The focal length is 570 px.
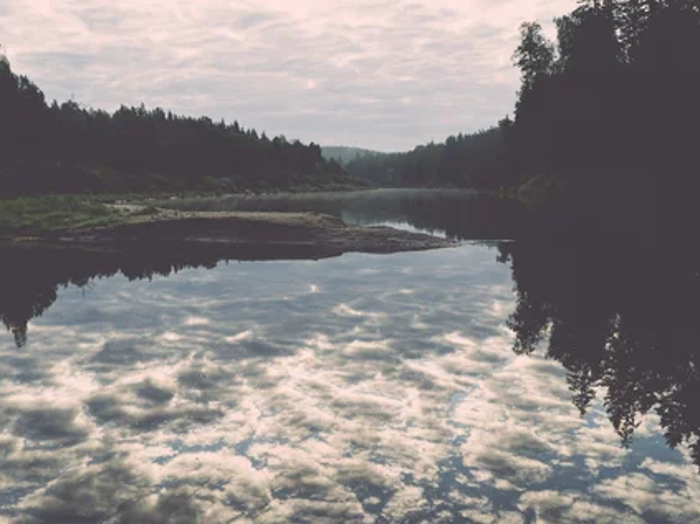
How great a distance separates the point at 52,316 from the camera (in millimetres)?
17015

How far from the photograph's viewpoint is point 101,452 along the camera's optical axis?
27.2ft

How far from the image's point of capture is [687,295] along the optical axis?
1947 centimetres

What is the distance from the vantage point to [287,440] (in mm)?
8783

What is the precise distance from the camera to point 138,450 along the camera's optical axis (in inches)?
329

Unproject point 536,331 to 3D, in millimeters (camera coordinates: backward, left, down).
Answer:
(-15637, -5034, 1883)

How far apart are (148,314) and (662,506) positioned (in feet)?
47.2

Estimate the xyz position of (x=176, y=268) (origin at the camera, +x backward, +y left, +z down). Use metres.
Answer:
(-26.17, 8.06, 0.31)

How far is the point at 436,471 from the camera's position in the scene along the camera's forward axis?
25.8ft

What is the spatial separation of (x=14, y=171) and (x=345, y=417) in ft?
268

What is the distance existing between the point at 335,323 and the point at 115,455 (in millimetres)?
8894

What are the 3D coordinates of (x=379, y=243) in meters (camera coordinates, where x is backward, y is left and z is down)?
(-34.29, -1.75, -1.08)

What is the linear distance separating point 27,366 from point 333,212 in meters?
58.5

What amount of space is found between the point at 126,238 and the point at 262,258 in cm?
1212

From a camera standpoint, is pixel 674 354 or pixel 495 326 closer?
pixel 674 354

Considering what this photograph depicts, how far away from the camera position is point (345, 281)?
23.1 metres

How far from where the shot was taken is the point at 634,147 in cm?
5162

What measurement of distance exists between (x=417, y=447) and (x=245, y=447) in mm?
2600

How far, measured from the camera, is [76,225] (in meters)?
39.4

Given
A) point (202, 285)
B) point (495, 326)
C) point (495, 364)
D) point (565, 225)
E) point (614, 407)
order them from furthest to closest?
point (565, 225) → point (202, 285) → point (495, 326) → point (495, 364) → point (614, 407)

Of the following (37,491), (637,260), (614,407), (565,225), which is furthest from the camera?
(565,225)

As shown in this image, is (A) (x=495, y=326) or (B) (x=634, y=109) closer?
(A) (x=495, y=326)

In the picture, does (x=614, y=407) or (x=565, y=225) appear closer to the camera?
(x=614, y=407)
